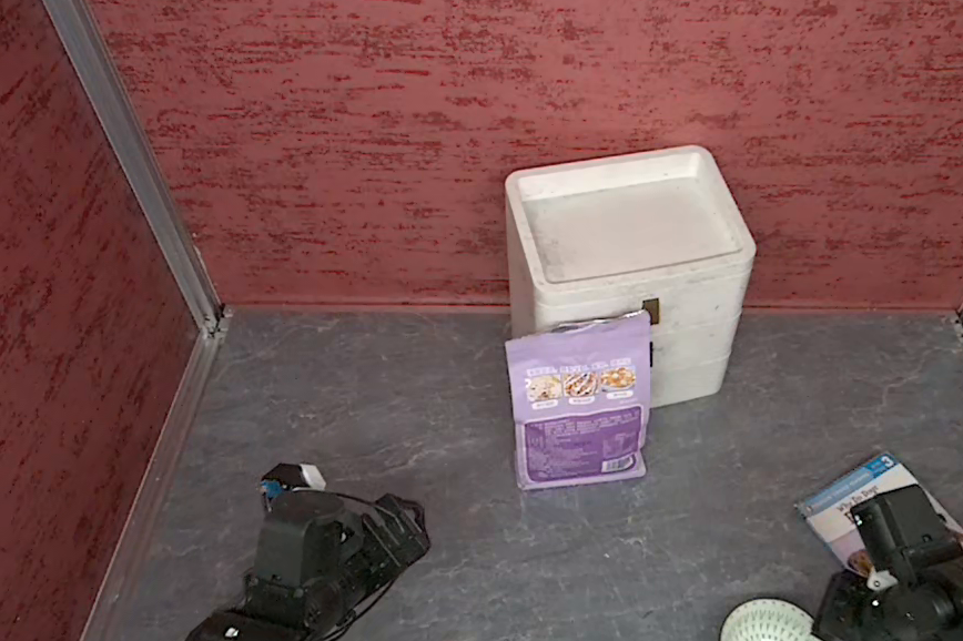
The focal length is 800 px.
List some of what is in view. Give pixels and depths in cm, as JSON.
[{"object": "white three-drawer foam cabinet", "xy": [670, 237], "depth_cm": 98.9}]
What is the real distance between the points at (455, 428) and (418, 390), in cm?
8.6
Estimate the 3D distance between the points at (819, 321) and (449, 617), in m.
0.711
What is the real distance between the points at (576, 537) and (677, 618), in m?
0.155
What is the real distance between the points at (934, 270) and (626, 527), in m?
0.634
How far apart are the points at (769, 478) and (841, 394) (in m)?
0.196
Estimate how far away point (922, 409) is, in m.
1.124
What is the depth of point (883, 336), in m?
1.209
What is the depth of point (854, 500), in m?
1.010
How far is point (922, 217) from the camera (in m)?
1.132
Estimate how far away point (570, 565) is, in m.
0.968
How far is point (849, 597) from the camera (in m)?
0.752
